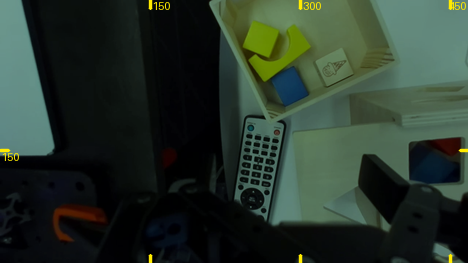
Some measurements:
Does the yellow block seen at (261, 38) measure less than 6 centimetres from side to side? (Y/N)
Y
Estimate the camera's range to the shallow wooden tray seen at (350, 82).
25.6 centimetres
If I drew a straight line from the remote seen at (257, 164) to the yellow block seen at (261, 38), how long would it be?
14.5 centimetres
